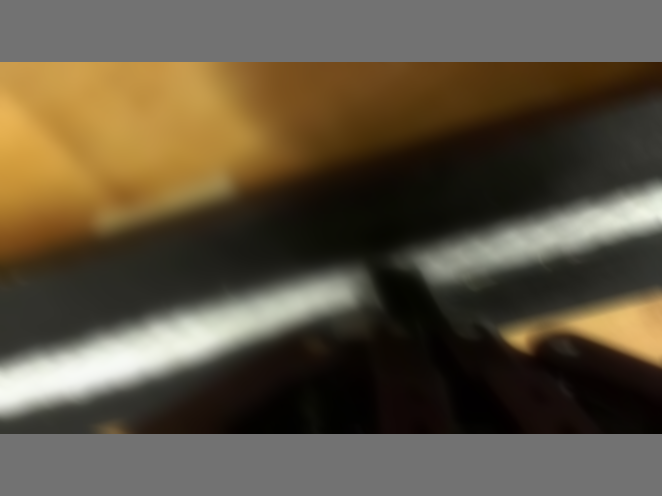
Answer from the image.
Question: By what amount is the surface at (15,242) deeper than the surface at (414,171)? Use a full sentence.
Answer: The additional distance from the camera to the surface at (15,242), beyond the surface at (414,171), is 2.4 inches.

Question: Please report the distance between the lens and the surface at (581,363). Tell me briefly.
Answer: The depth of the surface at (581,363) is 4.6 inches.

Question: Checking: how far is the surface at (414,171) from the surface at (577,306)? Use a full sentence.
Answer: The surface at (577,306) lies at a distance from the surface at (414,171) of about 2.9 inches.

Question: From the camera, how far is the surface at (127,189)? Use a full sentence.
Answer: In this image, the depth of the surface at (127,189) is roughly 8.2 inches.

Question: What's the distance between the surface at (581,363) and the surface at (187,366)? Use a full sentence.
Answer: The Euclidean distance from the surface at (581,363) to the surface at (187,366) measures 4.5 inches.

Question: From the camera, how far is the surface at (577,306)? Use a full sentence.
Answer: Measured from the camera, the surface at (577,306) is 7.3 inches away.

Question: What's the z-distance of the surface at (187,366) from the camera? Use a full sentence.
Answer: Seen from the camera, the surface at (187,366) lies at a depth of 7.2 inches.

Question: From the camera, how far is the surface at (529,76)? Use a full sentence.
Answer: From the viewpoint of this photo, the surface at (529,76) is 7.9 inches away.

